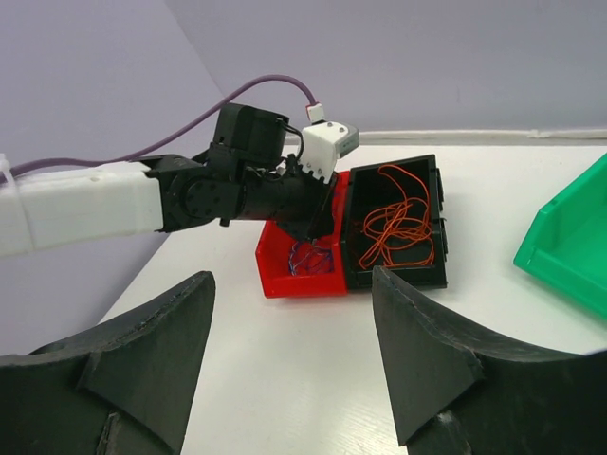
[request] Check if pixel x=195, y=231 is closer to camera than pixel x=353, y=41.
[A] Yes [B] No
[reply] B
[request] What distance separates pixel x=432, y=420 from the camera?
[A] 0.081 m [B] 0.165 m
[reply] A
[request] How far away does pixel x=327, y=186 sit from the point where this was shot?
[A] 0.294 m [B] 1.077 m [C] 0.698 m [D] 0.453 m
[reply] D
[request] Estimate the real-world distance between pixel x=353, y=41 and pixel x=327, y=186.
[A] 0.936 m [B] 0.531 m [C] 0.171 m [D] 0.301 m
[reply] D
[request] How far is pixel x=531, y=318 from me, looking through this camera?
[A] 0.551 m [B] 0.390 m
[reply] B
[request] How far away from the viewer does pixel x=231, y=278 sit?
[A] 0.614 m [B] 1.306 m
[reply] A
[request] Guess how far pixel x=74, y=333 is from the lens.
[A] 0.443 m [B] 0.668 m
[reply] B
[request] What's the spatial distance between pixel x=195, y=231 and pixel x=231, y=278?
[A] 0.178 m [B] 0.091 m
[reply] A
